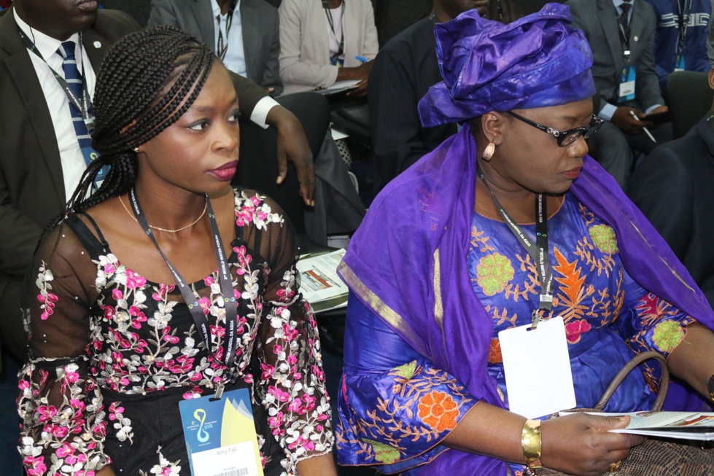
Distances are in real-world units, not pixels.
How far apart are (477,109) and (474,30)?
7.3 inches

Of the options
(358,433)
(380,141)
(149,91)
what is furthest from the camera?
(380,141)

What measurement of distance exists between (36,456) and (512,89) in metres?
1.28

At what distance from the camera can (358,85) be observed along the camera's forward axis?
4484 millimetres

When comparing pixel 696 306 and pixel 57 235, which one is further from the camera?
pixel 696 306

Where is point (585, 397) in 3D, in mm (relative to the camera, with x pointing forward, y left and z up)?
(1730, -551, -385)

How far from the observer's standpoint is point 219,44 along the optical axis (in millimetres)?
4340

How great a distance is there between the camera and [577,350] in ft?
5.80

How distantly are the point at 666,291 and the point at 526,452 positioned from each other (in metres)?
0.59

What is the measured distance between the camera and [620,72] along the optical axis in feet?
14.8

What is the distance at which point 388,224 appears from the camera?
5.44 ft

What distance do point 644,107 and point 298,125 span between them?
3.03 meters

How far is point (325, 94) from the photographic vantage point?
4.26 meters

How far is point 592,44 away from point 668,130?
27.7 inches

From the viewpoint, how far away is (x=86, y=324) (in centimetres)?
153

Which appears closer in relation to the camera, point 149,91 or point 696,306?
point 149,91

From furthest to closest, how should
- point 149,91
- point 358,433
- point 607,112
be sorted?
point 607,112, point 358,433, point 149,91

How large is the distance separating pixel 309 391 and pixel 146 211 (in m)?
0.57

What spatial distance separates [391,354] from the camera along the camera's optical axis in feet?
5.43

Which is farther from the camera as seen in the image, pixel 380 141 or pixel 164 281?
pixel 380 141

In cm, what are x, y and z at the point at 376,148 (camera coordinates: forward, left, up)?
(339, -9, 42)

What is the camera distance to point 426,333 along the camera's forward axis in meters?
1.65

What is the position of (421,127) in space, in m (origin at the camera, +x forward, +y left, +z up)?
(3.35, -0.30, 0.51)
